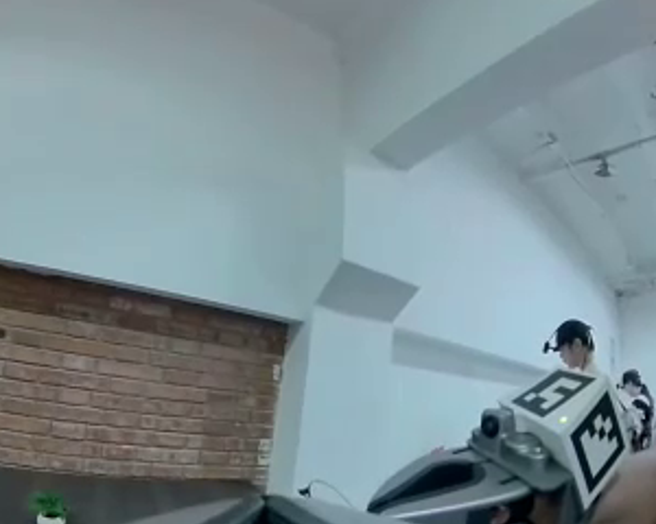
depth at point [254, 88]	141 centimetres
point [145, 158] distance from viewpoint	104 centimetres
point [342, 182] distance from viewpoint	129 centimetres
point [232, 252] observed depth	115 centimetres
